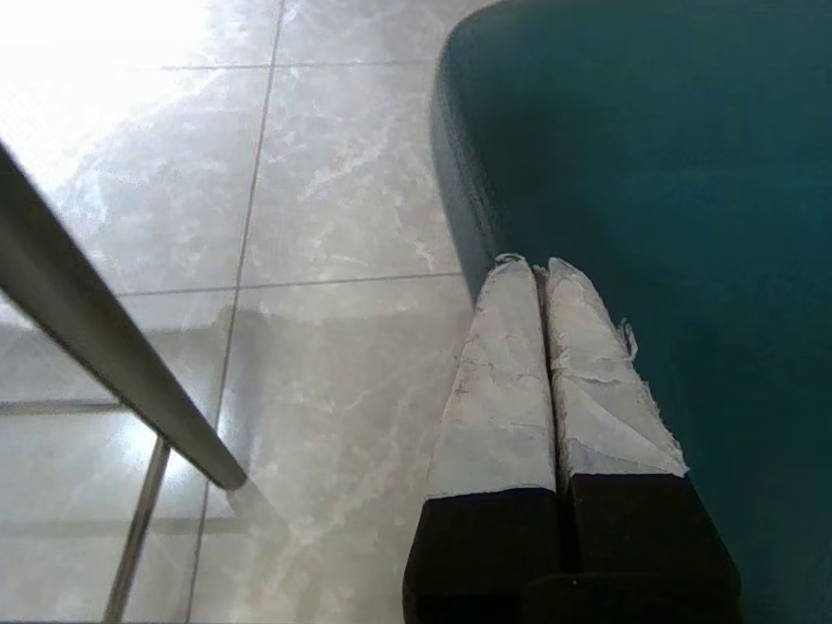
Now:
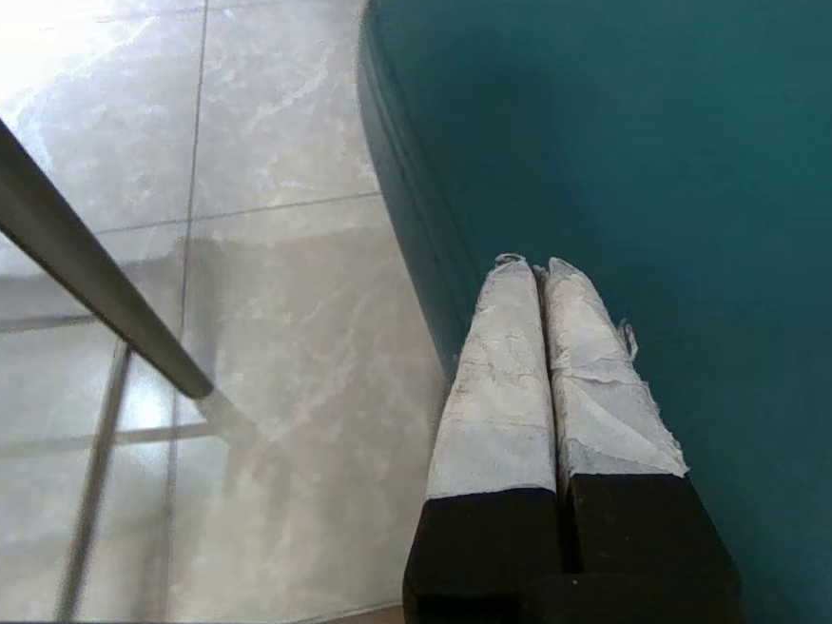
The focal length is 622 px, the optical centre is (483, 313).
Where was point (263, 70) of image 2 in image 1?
[324, 134]
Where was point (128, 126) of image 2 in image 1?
[185, 182]
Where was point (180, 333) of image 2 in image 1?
[216, 413]
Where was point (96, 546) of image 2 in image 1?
out of view
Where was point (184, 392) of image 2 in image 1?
[214, 481]
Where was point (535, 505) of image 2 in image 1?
on the gripper
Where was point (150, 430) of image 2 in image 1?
[177, 521]
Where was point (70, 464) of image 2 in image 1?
[88, 552]
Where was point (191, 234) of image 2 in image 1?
[238, 303]
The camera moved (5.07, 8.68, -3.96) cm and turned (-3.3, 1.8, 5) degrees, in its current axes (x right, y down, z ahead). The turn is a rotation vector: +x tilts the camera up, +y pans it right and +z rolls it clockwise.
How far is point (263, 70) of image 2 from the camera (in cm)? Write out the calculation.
In image 1: (324, 134)
Lens distortion: small
Without the rotation = (324, 134) rotated by (3.3, -1.8, -5) degrees = (283, 109)
Shift in y = 109 - 70 = 39 px
Pixels from centre = 109 - 313 = -204 px
Depth = (focal length · move down - pixels from centre · move ahead) / shift = (622 · 8.68 - (-204) · (-3.96)) / 39 = (5398.96 - 807.84) / 39 = 4591.12 / 39 = 117.7 cm
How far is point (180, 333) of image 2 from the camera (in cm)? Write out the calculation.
In image 1: (216, 413)
Lens distortion: small
Without the rotation = (216, 413) rotated by (3.3, -1.8, -5) degrees = (203, 401)
Shift in y = 401 - 333 = 68 px
Pixels from centre = 401 - 313 = 88 px
Depth = (focal length · move down - pixels from centre · move ahead) / shift = (622 · 8.68 - 88 · (-3.96)) / 68 = (5398.96 - (-348.48)) / 68 = 5747.44 / 68 = 84.5 cm
